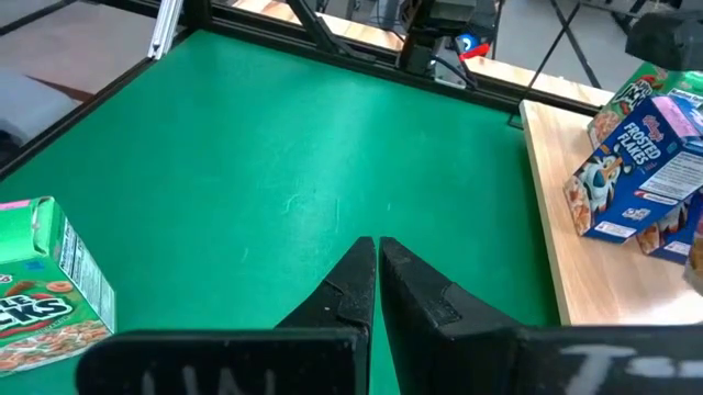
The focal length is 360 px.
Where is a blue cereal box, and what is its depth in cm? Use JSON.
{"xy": [640, 173], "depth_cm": 29.2}
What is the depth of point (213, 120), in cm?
44.2
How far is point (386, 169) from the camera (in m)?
0.432
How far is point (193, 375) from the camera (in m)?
0.035
